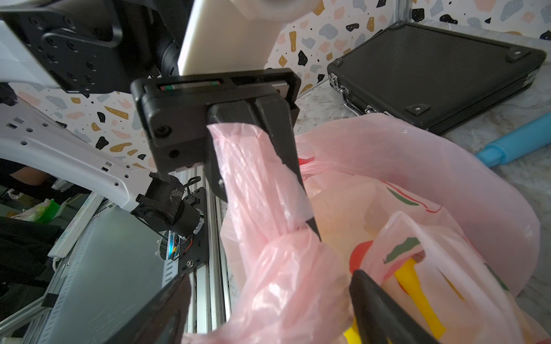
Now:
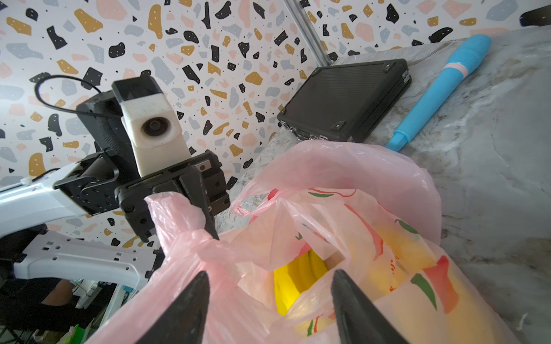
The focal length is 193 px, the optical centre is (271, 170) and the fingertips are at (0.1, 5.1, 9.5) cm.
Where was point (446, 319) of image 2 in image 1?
out of view
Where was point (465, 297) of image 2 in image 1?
out of view
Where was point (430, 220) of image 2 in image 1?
[513, 276]
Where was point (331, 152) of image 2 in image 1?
[414, 143]
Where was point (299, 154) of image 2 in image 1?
[371, 129]
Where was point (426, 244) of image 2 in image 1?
[522, 313]
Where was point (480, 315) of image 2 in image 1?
out of view
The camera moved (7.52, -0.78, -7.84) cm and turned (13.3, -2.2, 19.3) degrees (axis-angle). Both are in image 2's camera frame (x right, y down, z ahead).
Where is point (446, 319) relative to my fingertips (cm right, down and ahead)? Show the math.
In image 1: out of view, so can't triangulate
Depth by eye ≈ 15.0 cm
Right of the camera ≈ 13.6 cm
Down from the camera ≈ 10.8 cm
Offset = (right, down, depth) - fingertips = (13.6, 10.8, 15.0) - (0.1, 5.1, 9.5) = (13.5, 5.7, 5.5) cm
Between the fingers? no
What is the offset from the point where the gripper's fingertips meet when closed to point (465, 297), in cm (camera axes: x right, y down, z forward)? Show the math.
In image 1: out of view, so can't triangulate
Depth by eye ≈ 17.0 cm
Right of the camera ≈ 17.1 cm
Down from the camera ≈ 10.5 cm
Offset = (right, down, depth) - fingertips = (17.1, 10.5, 17.0) - (0.1, 5.1, 9.5) = (17.0, 5.4, 7.5) cm
Between the fingers? no
